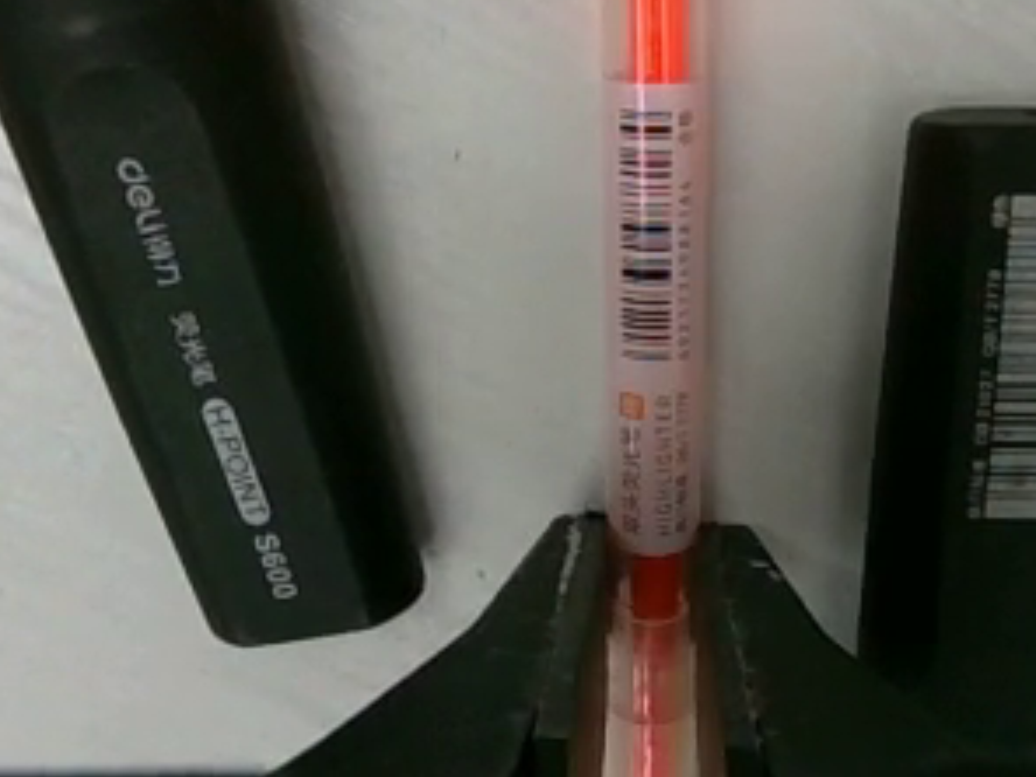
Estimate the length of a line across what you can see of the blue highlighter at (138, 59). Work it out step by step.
Real size: about 2.5 cm
Edge pixels: (0, 107), (275, 13)
Apparent size = sqrt((275 - 0)^2 + (107 - 13)^2) = 291 px
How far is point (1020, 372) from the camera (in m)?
0.13
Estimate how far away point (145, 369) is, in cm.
12.7
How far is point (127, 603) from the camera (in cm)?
15.2
